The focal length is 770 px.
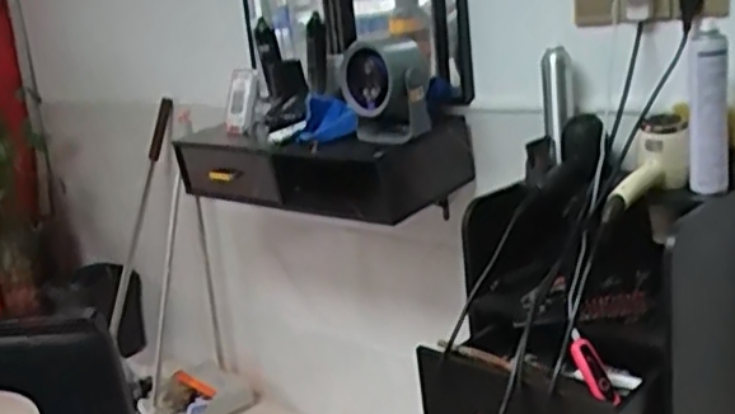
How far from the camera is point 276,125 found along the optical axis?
5.545 ft

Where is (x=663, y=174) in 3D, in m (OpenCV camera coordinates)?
(0.443, -0.049, 1.157)

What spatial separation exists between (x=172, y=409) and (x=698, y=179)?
1.571 m

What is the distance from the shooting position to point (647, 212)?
1192 mm

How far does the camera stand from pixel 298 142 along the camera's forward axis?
5.027ft

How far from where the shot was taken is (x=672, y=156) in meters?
1.150

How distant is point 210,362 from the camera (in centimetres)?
240.9

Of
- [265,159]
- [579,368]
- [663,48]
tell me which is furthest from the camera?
[265,159]

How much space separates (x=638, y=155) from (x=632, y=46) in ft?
0.620

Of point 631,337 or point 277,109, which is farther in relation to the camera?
point 277,109

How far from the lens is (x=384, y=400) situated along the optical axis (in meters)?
2.298

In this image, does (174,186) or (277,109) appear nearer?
(277,109)

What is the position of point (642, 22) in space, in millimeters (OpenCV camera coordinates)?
(438, -294, 1228)

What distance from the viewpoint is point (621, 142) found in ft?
3.875

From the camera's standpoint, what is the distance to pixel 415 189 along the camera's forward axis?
141.6 centimetres

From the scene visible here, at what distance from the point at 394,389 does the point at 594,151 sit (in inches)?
51.31

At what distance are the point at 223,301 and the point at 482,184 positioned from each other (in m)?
1.141

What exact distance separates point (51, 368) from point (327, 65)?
1.003 m

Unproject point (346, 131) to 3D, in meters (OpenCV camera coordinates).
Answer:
(-0.041, -0.147, 1.498)

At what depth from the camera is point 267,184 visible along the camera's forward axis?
164.2 centimetres

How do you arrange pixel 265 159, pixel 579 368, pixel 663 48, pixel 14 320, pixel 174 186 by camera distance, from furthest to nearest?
pixel 174 186 > pixel 265 159 > pixel 14 320 > pixel 663 48 > pixel 579 368

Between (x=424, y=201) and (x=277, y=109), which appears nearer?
(x=424, y=201)

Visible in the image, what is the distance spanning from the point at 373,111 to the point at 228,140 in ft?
1.658
